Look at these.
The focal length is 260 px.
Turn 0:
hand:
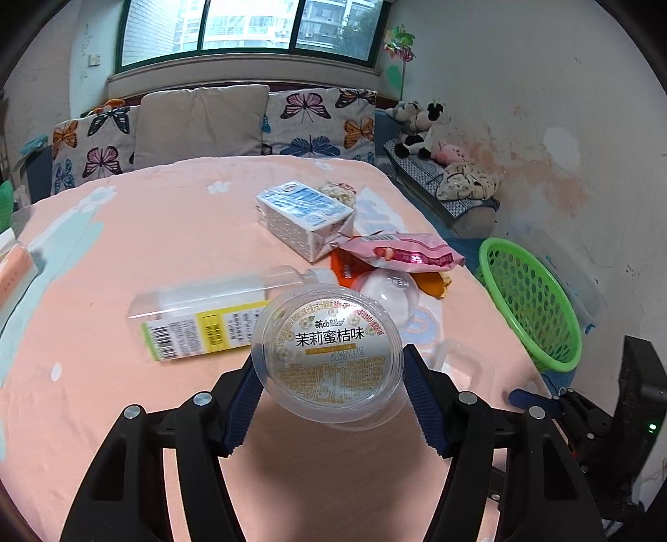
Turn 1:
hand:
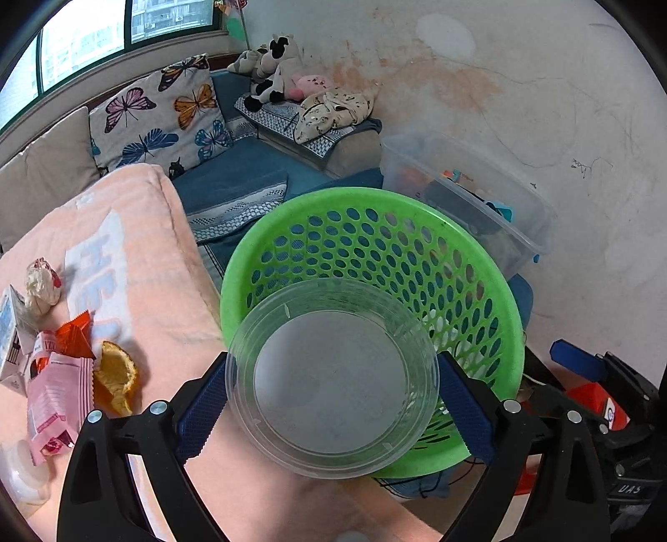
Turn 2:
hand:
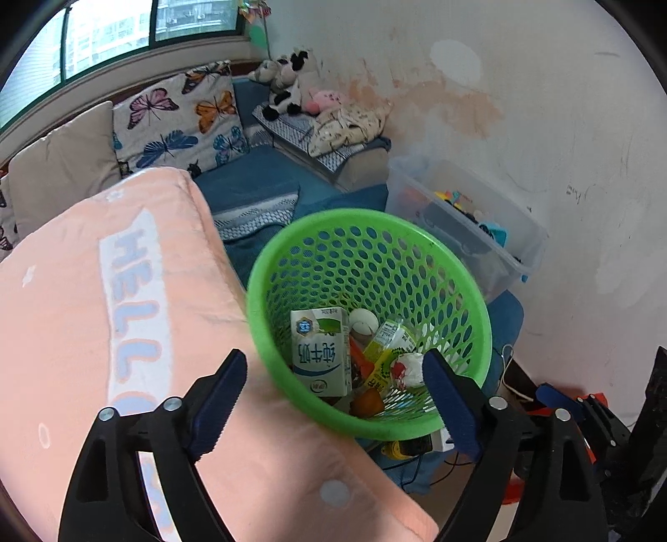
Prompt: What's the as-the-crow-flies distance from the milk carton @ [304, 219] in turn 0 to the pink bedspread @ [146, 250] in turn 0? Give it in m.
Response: 0.196

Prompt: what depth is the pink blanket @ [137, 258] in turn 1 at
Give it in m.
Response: 0.194

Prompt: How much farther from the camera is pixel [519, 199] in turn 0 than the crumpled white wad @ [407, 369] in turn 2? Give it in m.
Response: 0.554

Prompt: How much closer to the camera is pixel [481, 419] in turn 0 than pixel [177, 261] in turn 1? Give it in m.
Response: 0.137

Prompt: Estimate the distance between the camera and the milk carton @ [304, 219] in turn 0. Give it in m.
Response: 0.253

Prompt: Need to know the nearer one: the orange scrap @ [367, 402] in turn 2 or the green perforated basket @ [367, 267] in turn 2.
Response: orange scrap

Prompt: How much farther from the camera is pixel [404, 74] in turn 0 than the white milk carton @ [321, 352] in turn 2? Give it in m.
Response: 0.915

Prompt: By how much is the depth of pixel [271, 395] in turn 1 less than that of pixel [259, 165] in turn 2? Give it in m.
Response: 0.888

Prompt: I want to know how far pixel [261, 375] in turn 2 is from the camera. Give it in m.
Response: 0.189

